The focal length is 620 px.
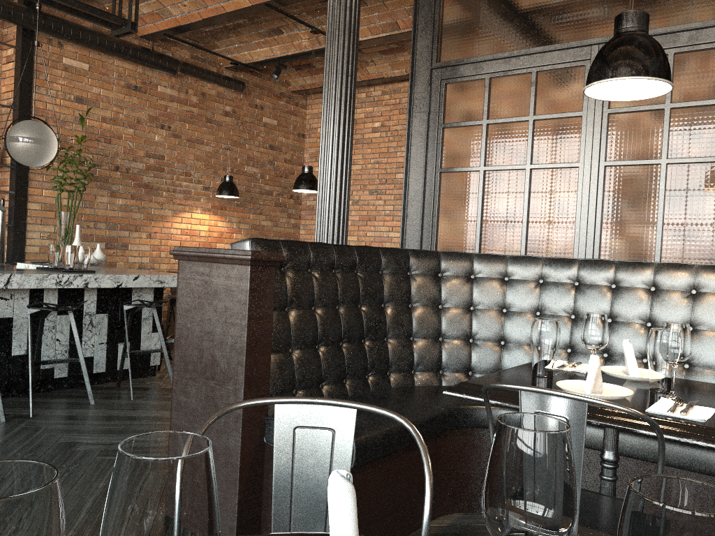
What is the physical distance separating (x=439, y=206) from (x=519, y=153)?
637 mm

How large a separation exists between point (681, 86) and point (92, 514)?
3589mm

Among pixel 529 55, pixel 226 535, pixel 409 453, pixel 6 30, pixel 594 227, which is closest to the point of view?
pixel 226 535

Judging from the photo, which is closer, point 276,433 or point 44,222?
point 276,433

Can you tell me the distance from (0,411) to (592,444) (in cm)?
345

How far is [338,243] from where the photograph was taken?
3684 millimetres

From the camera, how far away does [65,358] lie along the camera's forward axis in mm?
4733

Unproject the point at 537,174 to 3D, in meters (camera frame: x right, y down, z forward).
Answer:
(1.11, -0.57, 3.81)

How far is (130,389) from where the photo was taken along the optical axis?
4.86m

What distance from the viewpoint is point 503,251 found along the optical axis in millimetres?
3938

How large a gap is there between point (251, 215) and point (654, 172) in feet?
19.7

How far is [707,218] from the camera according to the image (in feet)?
10.7

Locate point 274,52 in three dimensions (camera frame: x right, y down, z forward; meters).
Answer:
(-0.99, -2.59, 7.44)

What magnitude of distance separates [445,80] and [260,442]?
280 centimetres

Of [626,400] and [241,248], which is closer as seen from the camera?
[626,400]

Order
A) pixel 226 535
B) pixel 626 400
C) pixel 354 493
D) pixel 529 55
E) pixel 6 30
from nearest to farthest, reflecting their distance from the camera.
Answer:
pixel 354 493 < pixel 626 400 < pixel 226 535 < pixel 529 55 < pixel 6 30

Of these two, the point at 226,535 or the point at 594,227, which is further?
the point at 594,227

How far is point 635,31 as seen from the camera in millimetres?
2081

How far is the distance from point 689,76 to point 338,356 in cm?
241

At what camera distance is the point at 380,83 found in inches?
337

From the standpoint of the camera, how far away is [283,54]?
24.3 ft

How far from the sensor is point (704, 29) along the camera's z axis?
10.7 feet

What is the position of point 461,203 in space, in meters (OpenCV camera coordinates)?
(0.69, -0.43, 4.12)
